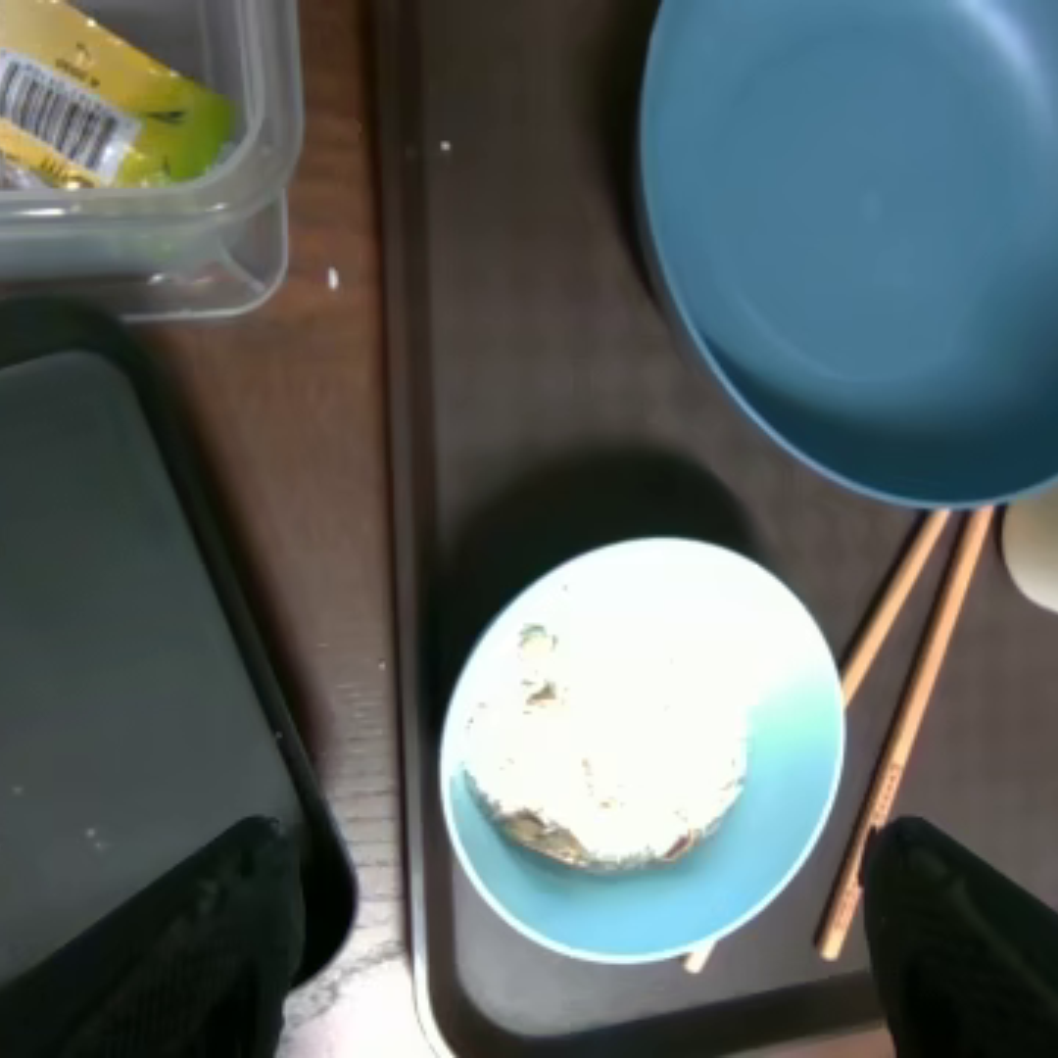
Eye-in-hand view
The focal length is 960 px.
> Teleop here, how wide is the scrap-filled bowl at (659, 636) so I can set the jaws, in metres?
0.120 metres
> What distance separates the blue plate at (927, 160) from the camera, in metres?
0.330 metres
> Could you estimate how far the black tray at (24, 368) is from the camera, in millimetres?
251 millimetres
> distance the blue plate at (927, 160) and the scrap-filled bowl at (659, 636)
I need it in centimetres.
19.1 centimetres
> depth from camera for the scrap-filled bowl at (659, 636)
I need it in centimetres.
29.8 centimetres
